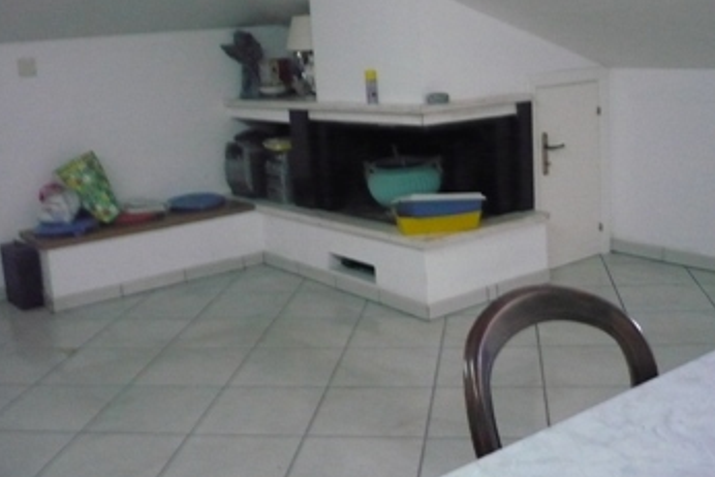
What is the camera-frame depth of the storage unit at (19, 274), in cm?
478.3
